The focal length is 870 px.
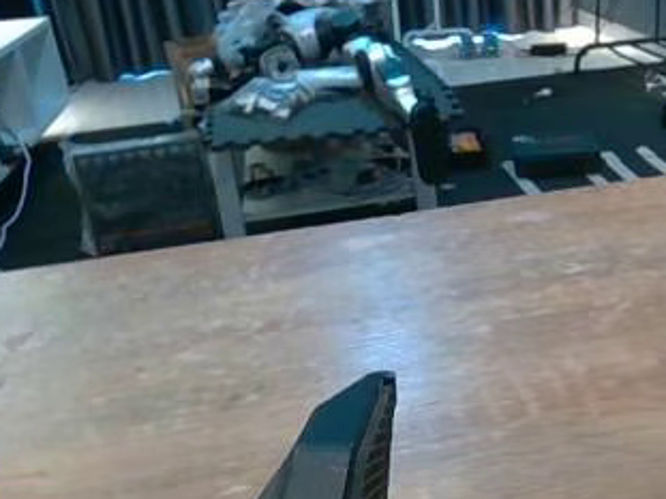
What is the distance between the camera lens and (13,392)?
16.07 inches

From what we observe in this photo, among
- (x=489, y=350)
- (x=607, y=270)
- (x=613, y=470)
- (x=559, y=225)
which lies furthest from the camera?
(x=559, y=225)

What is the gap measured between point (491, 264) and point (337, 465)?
389mm

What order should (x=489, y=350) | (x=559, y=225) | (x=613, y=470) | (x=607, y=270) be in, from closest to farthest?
(x=613, y=470)
(x=489, y=350)
(x=607, y=270)
(x=559, y=225)

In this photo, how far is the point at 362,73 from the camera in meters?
1.920

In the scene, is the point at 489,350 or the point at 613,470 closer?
the point at 613,470

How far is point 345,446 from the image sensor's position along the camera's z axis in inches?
3.44

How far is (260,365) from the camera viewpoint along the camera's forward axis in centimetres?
39.8

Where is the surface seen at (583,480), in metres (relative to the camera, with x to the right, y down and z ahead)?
(0.086, 0.080, 0.288)

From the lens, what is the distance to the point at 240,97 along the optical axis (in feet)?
6.199

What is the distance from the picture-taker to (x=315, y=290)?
46.5 centimetres

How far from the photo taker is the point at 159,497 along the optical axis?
12.54 inches

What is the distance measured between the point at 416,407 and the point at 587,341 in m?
0.088

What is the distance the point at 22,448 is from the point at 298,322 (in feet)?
0.443

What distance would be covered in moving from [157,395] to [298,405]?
0.066m

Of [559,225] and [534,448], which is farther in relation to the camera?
[559,225]

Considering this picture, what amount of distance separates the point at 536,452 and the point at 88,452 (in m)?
0.174

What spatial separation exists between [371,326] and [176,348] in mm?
93

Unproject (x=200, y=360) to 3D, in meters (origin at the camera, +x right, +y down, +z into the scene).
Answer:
(-0.060, 0.052, 0.410)

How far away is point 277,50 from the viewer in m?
2.040

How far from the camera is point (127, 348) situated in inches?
17.02

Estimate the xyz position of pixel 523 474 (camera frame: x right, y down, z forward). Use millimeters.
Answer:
(67, 79, 297)

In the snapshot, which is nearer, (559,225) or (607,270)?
(607,270)
